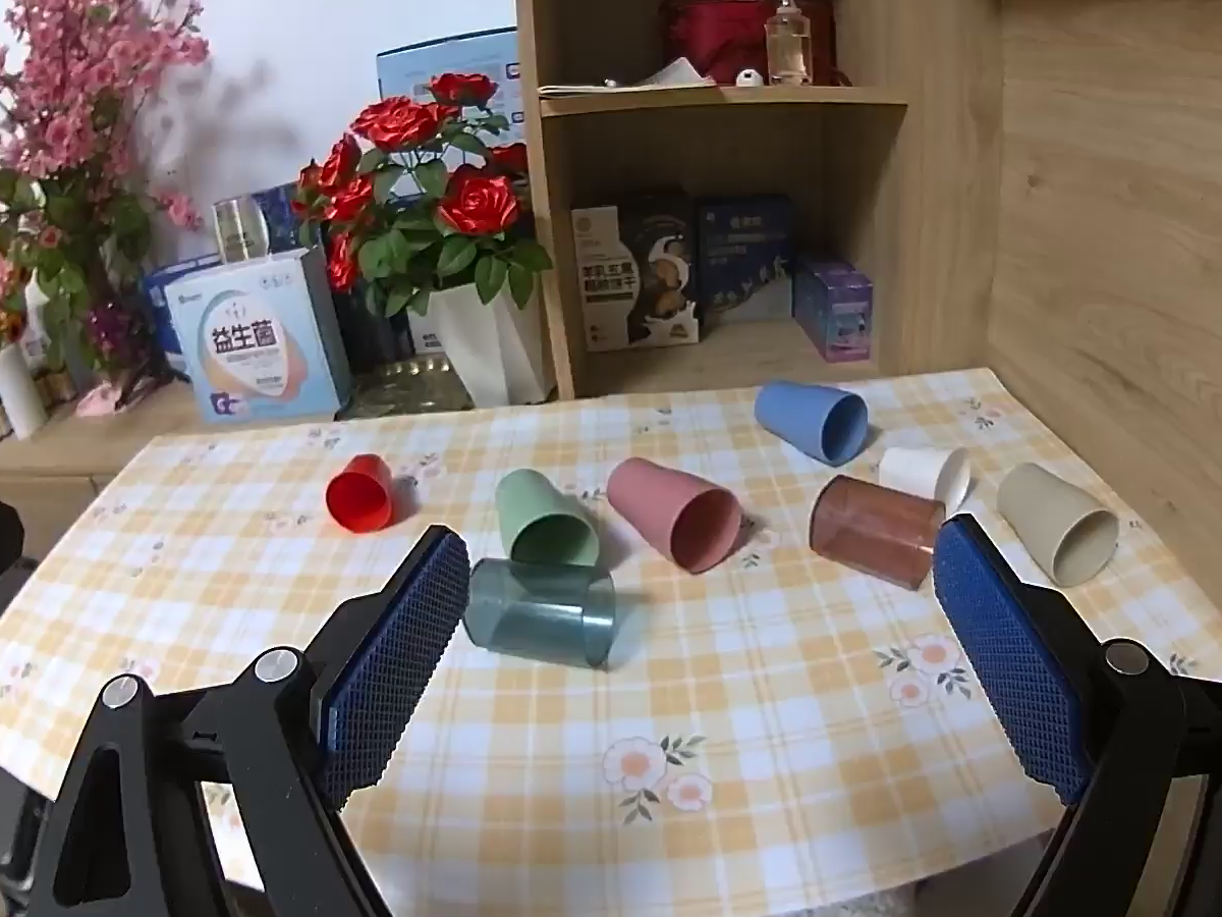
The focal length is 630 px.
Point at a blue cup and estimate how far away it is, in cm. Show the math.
Pixel: (827, 423)
Opposite edges: (755, 401), (866, 438)
Span in pixels = √((866 - 755)² + (438 - 401)²) = 117 px
Real span ≈ 12.2 cm
Distance from the camera = focal length × real span / span in pixels = 630 × 12.2 / 117 = 65.7 cm
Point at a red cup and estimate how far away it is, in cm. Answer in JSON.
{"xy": [363, 492], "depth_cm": 55.3}
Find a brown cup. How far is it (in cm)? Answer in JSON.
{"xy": [872, 529], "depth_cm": 44.8}
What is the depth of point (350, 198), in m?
0.568
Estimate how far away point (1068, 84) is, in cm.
52.3
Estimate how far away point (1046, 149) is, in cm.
58.9
